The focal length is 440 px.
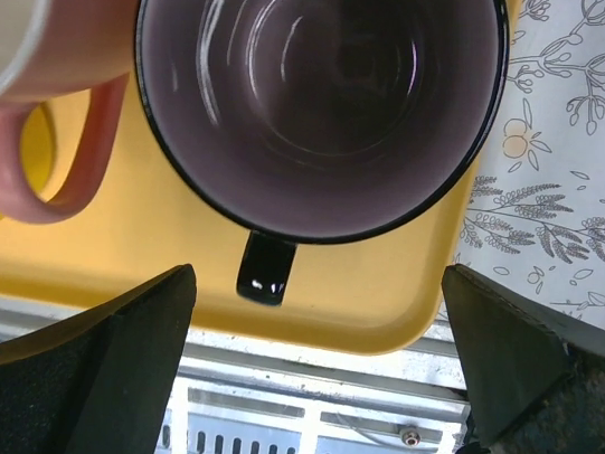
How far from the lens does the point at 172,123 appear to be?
11.4 cm

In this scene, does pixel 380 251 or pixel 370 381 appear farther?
pixel 370 381

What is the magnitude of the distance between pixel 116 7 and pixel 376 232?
0.302 ft

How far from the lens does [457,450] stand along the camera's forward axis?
251 mm

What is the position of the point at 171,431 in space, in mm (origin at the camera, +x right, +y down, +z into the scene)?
(-79, 123, 268)

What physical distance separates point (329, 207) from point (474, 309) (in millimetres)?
50

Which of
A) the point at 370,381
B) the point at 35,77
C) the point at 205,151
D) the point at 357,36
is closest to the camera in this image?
the point at 35,77

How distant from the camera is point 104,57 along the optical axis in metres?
0.128

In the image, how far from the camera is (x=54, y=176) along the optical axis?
0.693ft

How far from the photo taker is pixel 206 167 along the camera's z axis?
121mm

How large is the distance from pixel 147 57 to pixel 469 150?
0.080 meters

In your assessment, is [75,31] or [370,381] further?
[370,381]

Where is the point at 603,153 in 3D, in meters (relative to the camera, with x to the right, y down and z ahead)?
(0.132, -0.032, 0.185)

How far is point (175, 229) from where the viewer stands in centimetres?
21.7

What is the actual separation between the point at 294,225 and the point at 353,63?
0.081 metres

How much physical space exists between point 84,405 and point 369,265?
14.9 cm

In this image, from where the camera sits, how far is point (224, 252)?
21.8 cm

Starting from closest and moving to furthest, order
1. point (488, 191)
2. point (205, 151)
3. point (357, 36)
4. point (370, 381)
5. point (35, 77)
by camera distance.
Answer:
point (35, 77) < point (205, 151) < point (357, 36) < point (488, 191) < point (370, 381)

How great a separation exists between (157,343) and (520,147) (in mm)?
166

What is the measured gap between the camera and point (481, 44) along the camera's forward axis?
10.2 cm

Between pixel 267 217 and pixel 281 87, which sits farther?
pixel 281 87

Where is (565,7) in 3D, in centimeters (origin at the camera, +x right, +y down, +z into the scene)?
(10.4, -8.7, 16.7)

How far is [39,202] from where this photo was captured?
0.411ft
